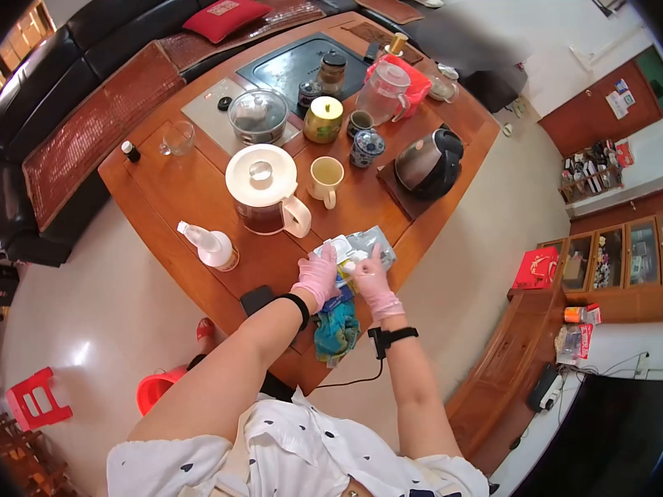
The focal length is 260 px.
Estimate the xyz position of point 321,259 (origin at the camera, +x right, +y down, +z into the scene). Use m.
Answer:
(-0.022, 0.025, 0.581)

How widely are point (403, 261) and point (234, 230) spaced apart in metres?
0.461

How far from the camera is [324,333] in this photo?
55.9 centimetres

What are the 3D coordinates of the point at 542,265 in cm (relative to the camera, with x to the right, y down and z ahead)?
(151.5, 11.3, 136.8)

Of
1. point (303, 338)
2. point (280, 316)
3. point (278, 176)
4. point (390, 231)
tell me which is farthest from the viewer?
point (390, 231)

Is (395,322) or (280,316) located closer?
(280,316)

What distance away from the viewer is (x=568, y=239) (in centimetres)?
138.6

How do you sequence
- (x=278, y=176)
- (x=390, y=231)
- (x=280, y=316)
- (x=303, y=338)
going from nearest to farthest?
(x=280, y=316) → (x=278, y=176) → (x=303, y=338) → (x=390, y=231)

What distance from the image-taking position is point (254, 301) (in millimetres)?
588

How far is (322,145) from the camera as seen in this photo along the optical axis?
2.333 feet

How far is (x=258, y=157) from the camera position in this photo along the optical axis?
44.5 cm

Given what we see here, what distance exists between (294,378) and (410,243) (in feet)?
1.592

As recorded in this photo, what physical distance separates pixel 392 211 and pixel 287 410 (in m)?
0.604

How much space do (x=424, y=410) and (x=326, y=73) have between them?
898 mm

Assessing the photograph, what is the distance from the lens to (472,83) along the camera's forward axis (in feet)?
4.761

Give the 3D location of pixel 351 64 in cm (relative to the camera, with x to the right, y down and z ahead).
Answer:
(8.0, -73.3, 82.2)

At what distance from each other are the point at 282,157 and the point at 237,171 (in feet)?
0.288

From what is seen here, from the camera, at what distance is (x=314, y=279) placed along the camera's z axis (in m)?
0.517

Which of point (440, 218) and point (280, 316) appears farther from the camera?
point (440, 218)

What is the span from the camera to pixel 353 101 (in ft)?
2.302

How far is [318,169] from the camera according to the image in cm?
59.3

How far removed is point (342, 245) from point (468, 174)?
57.8 cm
